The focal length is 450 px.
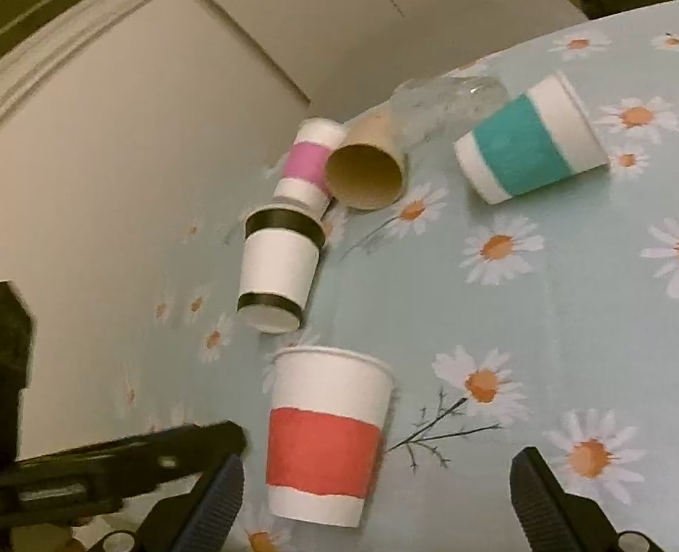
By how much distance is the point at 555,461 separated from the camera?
0.180 meters

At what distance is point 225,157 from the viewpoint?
1.284 metres

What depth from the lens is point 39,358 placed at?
2.313 feet

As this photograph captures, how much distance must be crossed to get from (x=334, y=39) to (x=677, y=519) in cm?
165.8

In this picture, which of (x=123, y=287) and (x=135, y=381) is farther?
(x=123, y=287)

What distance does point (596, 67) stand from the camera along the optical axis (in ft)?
1.078

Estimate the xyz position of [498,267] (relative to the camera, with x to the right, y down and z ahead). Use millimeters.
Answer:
(102, -7, 274)

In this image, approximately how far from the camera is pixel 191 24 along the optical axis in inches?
50.97

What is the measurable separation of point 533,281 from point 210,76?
1365mm

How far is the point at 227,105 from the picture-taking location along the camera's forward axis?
4.417 feet

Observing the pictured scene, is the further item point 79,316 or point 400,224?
point 79,316

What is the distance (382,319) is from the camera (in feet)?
1.032

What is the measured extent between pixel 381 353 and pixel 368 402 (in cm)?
6.8

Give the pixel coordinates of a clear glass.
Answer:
(444, 107)

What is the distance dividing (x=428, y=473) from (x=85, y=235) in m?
0.904

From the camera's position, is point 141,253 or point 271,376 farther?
point 141,253

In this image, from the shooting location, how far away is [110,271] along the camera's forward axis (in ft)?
2.926

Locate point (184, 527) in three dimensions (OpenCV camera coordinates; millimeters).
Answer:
(-32, 48, 75)

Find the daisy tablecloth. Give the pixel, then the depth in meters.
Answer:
(596, 313), 0.212 meters
